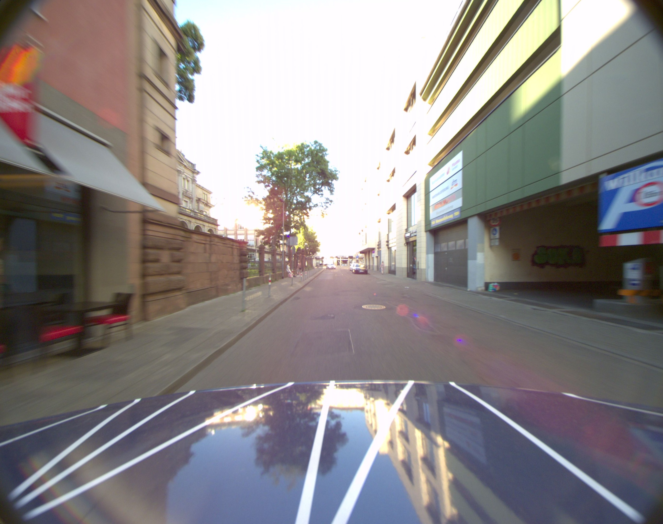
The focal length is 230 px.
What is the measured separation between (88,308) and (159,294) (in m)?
1.71

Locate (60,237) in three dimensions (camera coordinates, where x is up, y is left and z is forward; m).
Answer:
(0.52, 5.28, 4.52)

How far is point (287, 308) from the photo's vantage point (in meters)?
8.97

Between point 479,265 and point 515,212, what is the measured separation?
10.1 feet

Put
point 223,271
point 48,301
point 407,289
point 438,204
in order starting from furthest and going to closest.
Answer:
point 438,204 > point 407,289 > point 223,271 > point 48,301

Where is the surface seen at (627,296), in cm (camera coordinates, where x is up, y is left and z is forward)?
(-85, -797, 628)

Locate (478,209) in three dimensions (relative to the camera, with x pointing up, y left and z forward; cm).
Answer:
(274, -729, 1166)

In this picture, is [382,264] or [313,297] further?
[382,264]

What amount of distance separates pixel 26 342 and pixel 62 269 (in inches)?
89.5

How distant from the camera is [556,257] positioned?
1214 cm

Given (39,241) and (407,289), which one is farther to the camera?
(407,289)

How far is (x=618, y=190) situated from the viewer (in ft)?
19.5

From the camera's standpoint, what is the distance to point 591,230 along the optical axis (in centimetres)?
1208

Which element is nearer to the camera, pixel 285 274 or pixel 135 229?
pixel 135 229

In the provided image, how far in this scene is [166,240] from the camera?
6311mm

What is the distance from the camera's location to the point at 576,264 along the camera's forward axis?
12.1 meters

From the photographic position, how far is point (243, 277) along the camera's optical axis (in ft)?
37.7

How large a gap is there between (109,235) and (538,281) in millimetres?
17012

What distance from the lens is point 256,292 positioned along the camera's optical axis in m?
12.1

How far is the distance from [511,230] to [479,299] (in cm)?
468

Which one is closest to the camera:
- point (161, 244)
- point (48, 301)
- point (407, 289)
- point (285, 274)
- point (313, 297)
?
point (48, 301)

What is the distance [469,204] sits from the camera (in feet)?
40.8

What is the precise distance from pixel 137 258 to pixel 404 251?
21.8 m
